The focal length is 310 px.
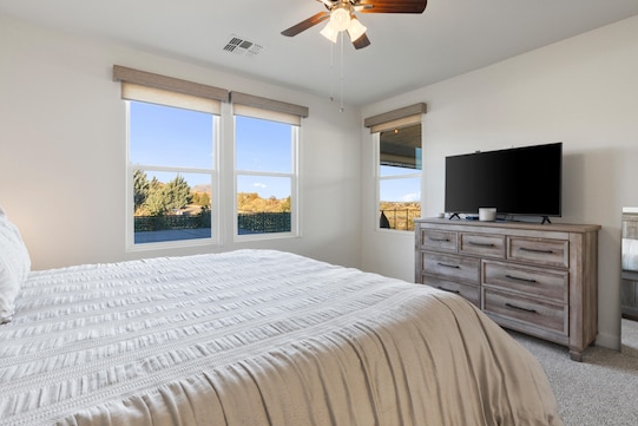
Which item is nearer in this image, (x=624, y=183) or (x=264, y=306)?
(x=264, y=306)

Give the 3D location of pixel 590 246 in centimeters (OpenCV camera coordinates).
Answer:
(212, 26, 228)

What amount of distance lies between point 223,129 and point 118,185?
46.2 inches

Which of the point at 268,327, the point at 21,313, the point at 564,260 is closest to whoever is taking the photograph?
the point at 268,327

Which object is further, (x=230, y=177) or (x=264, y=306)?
(x=230, y=177)

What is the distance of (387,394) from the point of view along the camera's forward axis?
0.93 meters

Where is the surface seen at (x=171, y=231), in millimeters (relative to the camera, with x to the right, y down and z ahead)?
(-1536, 193, 3345)

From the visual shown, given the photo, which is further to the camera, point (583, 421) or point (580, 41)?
point (580, 41)

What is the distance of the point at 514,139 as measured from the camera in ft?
9.64

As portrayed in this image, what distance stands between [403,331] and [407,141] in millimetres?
3466

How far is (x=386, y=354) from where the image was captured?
3.20ft

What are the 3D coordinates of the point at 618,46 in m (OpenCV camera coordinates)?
(2.42, -1.34, 2.29)

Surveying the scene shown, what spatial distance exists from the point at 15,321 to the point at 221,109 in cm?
276

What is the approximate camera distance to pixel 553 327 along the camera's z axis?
7.63ft

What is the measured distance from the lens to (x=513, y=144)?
2.94 m

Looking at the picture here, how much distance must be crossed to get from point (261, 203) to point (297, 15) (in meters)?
2.16

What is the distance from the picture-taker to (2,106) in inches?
99.6

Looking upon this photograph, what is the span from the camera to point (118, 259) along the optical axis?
2.99m

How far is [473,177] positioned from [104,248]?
3592mm

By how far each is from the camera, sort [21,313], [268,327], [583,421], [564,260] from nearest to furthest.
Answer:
[268,327], [21,313], [583,421], [564,260]

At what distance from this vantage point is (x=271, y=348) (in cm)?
91

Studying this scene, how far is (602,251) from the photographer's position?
2.45m

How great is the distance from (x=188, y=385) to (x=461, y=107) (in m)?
3.61
